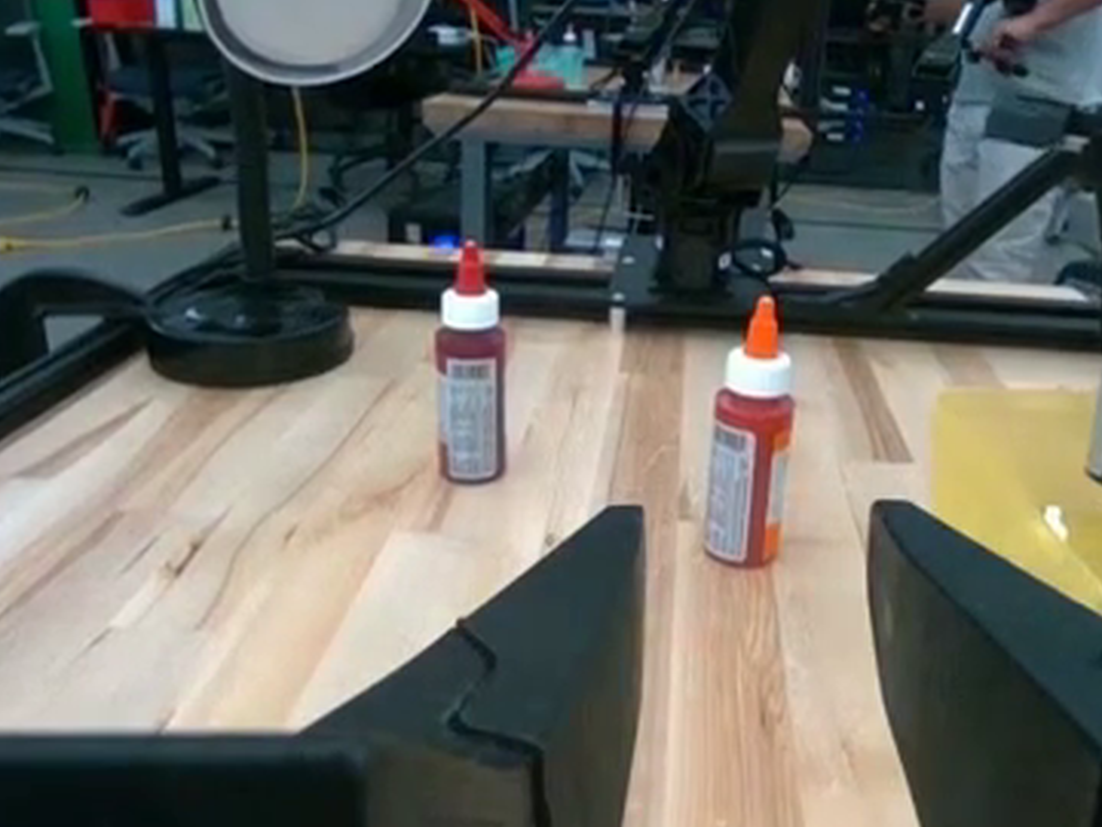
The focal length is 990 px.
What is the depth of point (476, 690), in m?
0.066
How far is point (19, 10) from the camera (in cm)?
363.9
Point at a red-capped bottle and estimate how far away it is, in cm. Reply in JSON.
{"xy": [472, 335], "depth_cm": 48.1}
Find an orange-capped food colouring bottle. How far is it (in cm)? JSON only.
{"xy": [751, 402], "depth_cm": 42.2}
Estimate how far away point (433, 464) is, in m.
0.524
